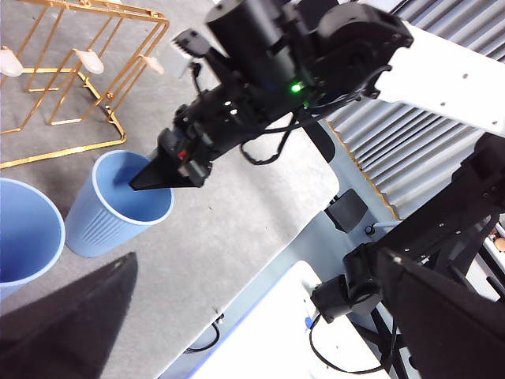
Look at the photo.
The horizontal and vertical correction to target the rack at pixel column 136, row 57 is 153mm to the left and 70mm up.
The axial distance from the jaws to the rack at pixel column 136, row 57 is 365mm.
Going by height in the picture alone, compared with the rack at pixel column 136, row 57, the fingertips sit lower.
